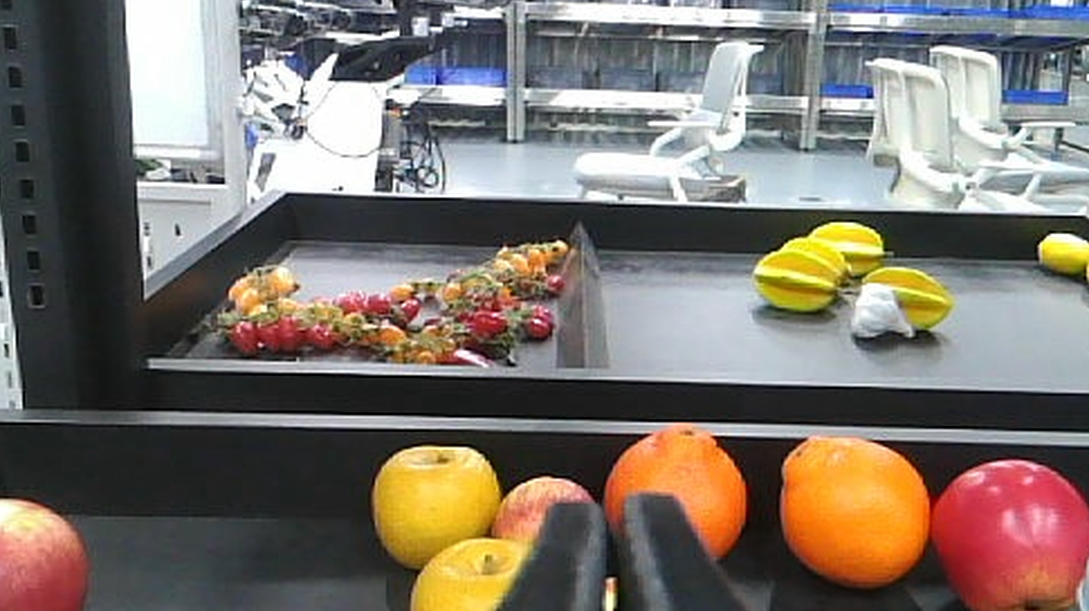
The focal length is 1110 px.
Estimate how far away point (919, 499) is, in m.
0.69
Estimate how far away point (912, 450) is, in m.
0.77
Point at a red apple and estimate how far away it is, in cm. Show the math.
Position in the image: (1013, 531)
Edges: (945, 574), (1088, 503)
Size in the image = √((1088 − 945)² + (574 − 503)²) = 160 px
Real size ≈ 9.2 cm
Distance = focal length × real size / size in the image = 1110 × 9.2 / 160 = 63.8 cm
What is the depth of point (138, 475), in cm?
75.4
